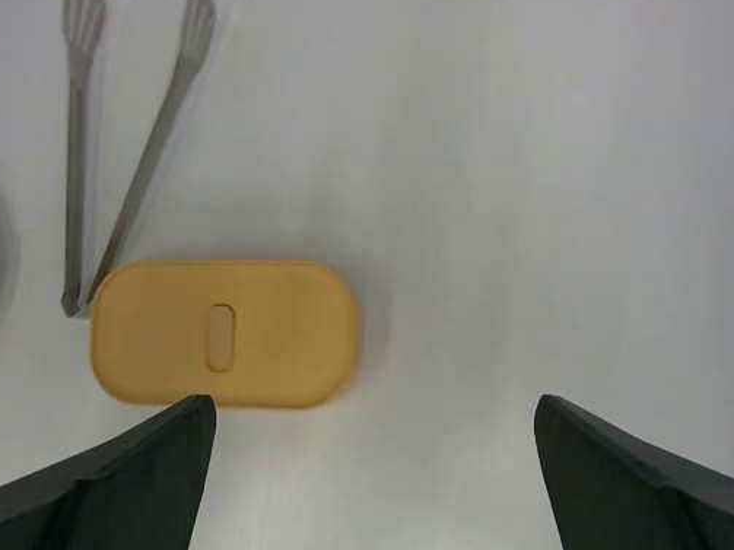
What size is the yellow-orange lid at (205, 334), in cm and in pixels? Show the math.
Real span ≈ 18.7 cm
Opposite edges: (92, 334), (358, 334)
Span in the image = 358 - 92 = 266 px
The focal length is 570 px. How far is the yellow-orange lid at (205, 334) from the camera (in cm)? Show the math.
Distance = focal length × real span / span in the image = 570 × 18.7 / 266 = 40.1 cm
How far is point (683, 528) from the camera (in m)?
0.079
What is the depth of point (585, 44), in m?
0.428
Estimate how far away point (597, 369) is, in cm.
40.8
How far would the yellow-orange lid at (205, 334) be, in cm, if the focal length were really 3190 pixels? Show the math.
Distance = focal length × real span / span in the image = 3190 × 18.7 / 266 = 224.3 cm
